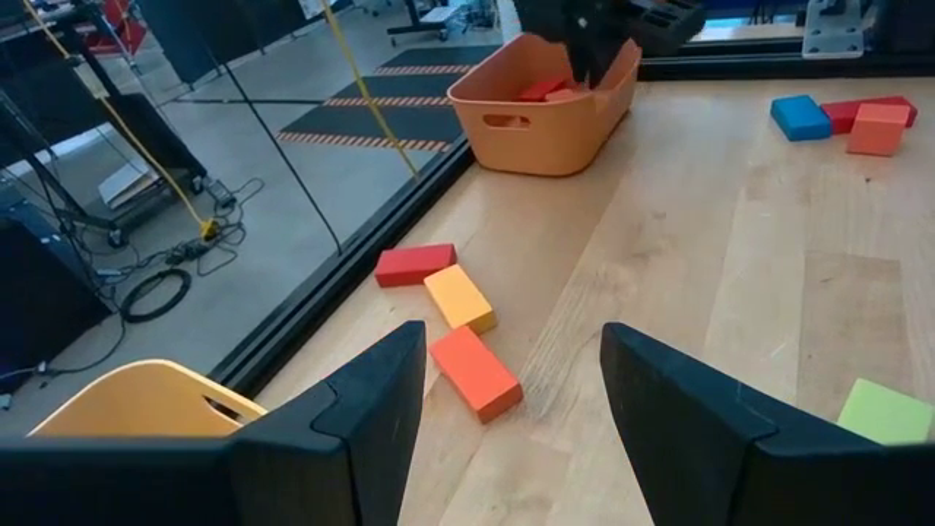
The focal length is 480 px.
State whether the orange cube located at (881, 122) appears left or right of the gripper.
right

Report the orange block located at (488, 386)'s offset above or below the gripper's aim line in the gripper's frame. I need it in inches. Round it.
down by 4 in

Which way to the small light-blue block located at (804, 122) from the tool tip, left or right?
right

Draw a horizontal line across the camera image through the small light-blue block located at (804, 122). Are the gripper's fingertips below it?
yep

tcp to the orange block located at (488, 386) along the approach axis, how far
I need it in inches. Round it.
5 in

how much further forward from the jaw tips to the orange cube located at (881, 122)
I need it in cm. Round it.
27 cm

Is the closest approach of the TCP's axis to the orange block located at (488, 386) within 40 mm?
nope

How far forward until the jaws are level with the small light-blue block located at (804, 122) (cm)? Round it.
32 cm

